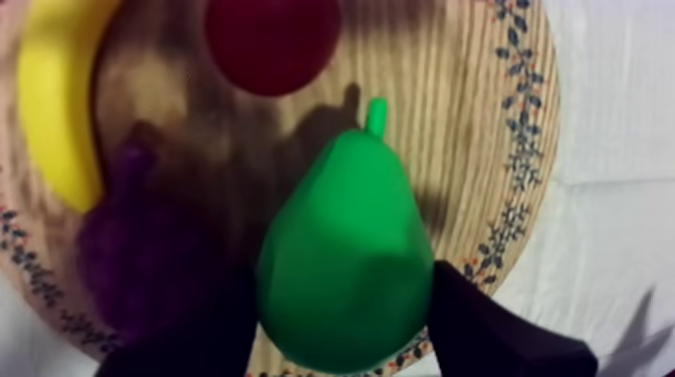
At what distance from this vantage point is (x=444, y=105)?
0.573ft

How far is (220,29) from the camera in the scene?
12.3 cm

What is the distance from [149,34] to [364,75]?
0.325ft

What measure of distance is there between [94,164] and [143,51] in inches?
2.14

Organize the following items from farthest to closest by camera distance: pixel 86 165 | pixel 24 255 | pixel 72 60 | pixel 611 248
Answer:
pixel 611 248
pixel 24 255
pixel 86 165
pixel 72 60

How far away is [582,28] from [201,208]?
9.10 inches

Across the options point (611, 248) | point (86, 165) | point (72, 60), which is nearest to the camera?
point (72, 60)

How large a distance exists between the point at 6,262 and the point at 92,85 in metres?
0.120

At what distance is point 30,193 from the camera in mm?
157

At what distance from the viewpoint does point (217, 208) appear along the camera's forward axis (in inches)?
6.96

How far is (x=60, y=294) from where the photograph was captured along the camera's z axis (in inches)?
6.86

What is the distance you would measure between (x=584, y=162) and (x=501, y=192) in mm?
75

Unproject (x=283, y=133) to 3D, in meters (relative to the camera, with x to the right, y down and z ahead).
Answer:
(-0.024, -0.026, 0.171)

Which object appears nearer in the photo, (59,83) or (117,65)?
(59,83)

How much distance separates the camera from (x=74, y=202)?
0.142 meters

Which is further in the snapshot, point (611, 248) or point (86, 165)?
point (611, 248)

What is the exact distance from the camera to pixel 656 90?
200 millimetres

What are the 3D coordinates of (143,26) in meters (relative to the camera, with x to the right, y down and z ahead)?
(-0.086, -0.074, 0.146)

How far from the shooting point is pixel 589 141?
0.203 m

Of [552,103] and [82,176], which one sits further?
[552,103]

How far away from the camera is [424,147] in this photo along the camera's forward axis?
0.596ft

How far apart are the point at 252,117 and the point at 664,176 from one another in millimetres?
302

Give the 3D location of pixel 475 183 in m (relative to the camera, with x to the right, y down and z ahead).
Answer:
(0.069, -0.004, 0.186)
